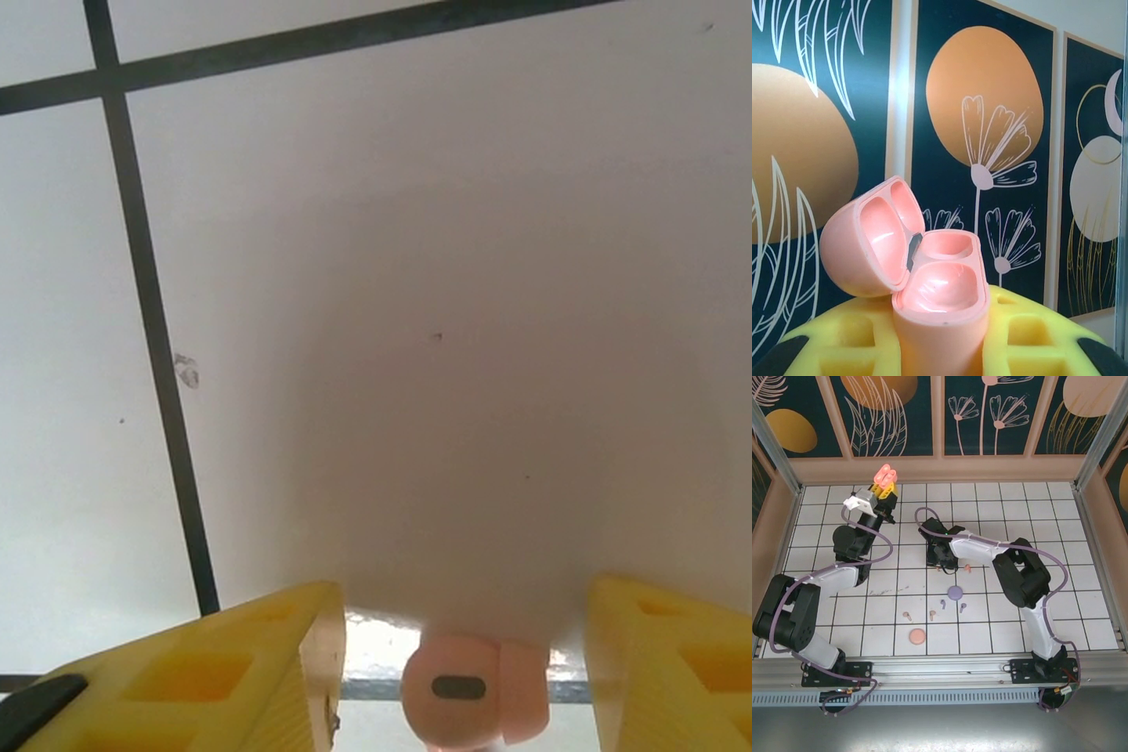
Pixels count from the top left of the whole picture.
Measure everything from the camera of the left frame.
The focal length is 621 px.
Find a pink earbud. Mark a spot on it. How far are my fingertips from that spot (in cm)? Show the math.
Where the fingertips would meet: pixel (462, 610), depth ~ 9.3 cm
Pink earbud: pixel (474, 692), depth ~ 8.7 cm
Ahead = object depth - fingertip depth = 8.7 - 9.3 = -0.6 cm
Right of the fingertips ~ 0.1 cm
Down from the fingertips ~ 1.0 cm
Straight-line distance = sqrt(ahead**2 + right**2 + down**2) = sqrt((-0.6)**2 + 0.1**2 + 1.0**2) = 1.2 cm
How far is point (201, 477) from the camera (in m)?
0.10
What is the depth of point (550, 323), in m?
0.09
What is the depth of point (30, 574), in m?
0.11
